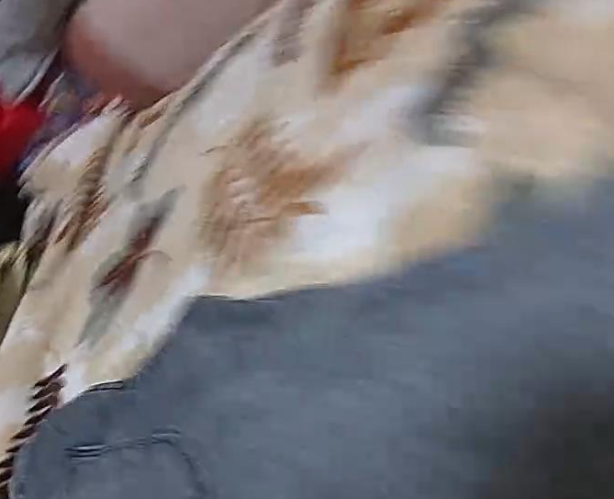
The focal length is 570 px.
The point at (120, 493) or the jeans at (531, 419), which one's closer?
Checking the jeans at (531, 419) against the point at (120, 493), the one with less depth is the jeans.
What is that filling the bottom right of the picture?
It's a piece of plain grey-blue fabric, perhaps a garment.
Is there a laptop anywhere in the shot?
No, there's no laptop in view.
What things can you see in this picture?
Patterned fabric, grey-blue cloth, something bright red
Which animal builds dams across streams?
The beaver
